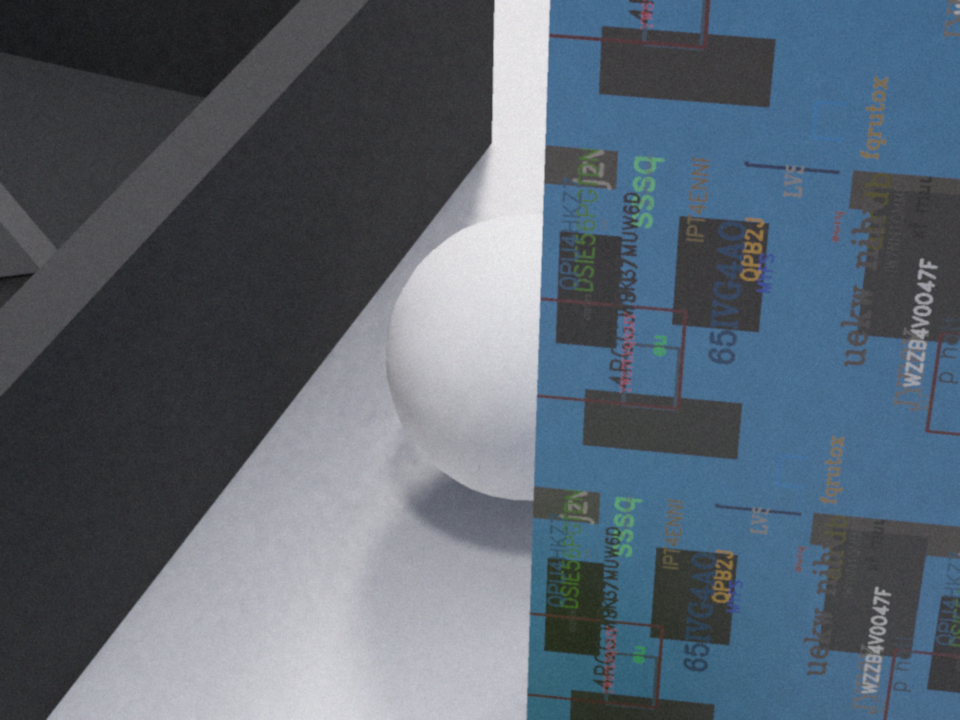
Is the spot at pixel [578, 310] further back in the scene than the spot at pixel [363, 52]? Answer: no
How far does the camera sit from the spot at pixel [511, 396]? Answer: 48.5 centimeters
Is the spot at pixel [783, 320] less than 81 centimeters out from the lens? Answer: yes
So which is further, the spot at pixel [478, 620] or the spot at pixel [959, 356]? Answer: the spot at pixel [478, 620]
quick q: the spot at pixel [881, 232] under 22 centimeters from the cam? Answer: no
